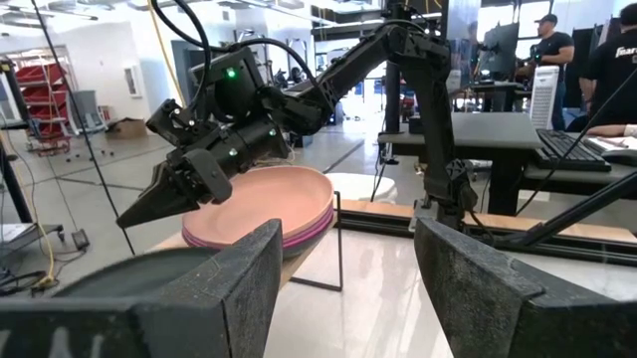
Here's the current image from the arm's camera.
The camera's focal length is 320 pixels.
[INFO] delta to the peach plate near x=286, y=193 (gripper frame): 6.0 centimeters to the left; 11.3 centimeters down; 32.1 centimeters forward
